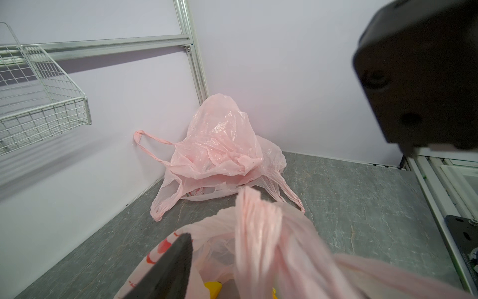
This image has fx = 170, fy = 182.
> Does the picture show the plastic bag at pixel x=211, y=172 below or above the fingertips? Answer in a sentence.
The plastic bag at pixel x=211, y=172 appears above the fingertips in the picture.
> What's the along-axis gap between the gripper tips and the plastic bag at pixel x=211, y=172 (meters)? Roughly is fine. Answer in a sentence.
Along the tool axis, the plastic bag at pixel x=211, y=172 sits beyond the tool tip by 0.31 meters.
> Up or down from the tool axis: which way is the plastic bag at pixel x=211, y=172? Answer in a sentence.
In gripper coordinates, the vertical direction toward the plastic bag at pixel x=211, y=172 is down.
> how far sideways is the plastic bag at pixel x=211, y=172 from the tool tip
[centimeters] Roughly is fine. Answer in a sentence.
The left/right displacement of the plastic bag at pixel x=211, y=172 relative to the tool tip is 8 centimeters to the left.
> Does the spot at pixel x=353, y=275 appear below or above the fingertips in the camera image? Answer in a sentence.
The spot at pixel x=353, y=275 appears below the fingertips in the camera image.
